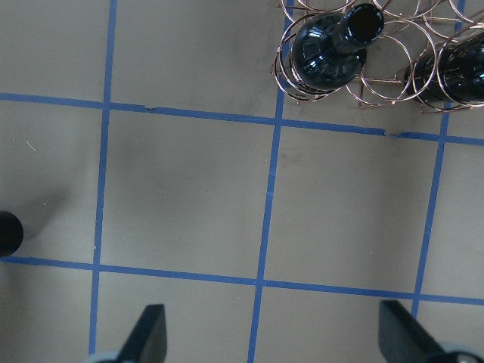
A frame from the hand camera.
In which direction and by how much should the end effector translate sideways to align with the basket at x=392, y=71, in mm? No need to be exact.

Right: 197 mm

how far till the fingertips are even with the basket at x=392, y=71
Use mm. No need to be exact.

348 mm

Would you say the end effector should go up or down, in its camera view, to point directly at the basket at x=392, y=71?

Up

